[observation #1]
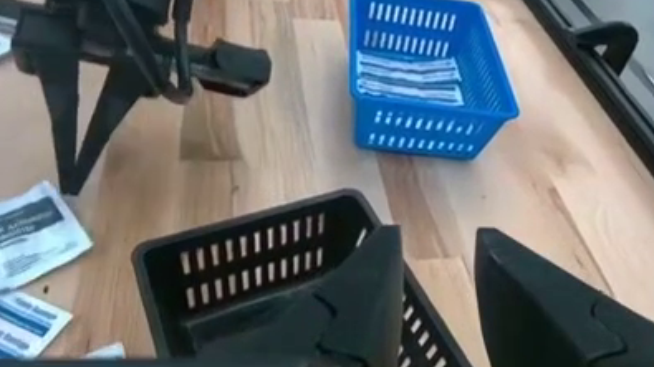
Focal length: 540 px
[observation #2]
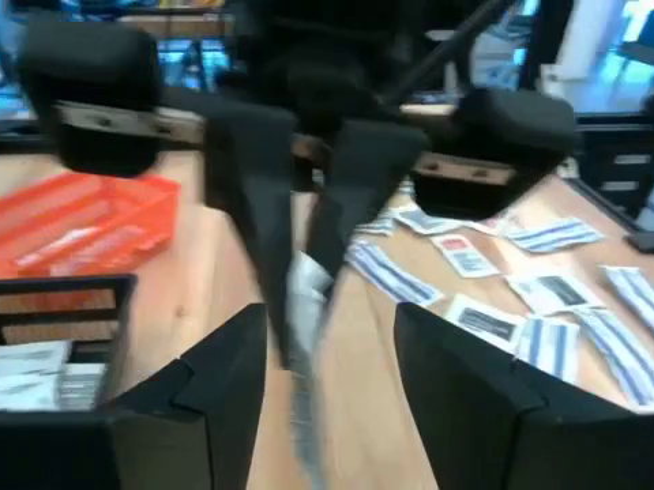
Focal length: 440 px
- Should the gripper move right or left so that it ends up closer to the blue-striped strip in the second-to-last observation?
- Left
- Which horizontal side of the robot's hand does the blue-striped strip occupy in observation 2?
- Right
